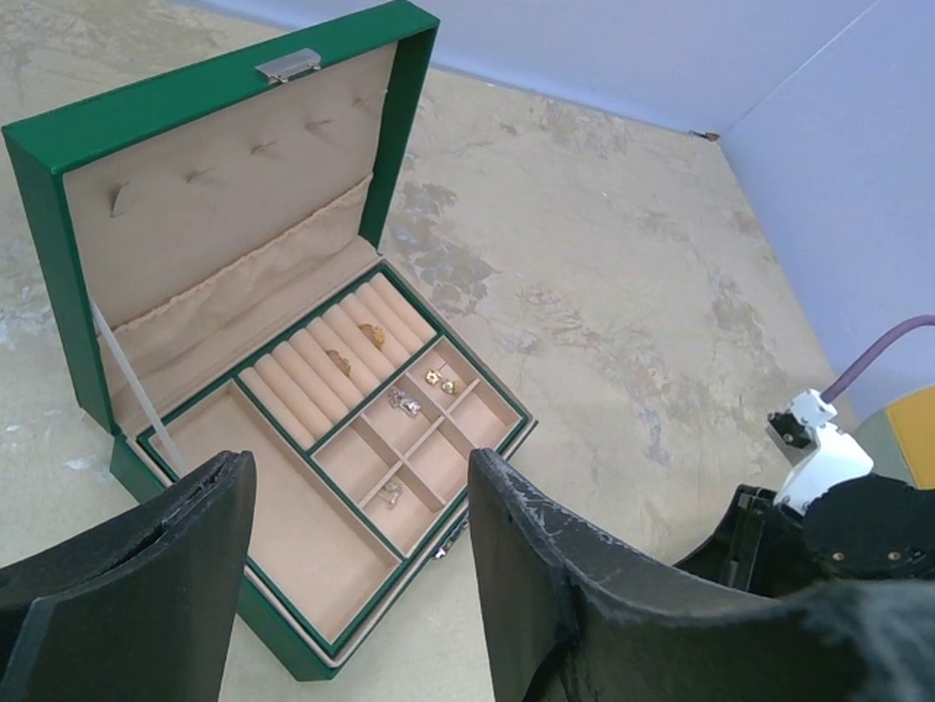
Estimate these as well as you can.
Which vertical line of a 3x3 composition grid lies closer to the green jewelry box at 256,342: left or right?

Left.

To protect a centred gripper from the green jewelry box at 256,342, on which side should a bumper pad go, left or right?

Left.

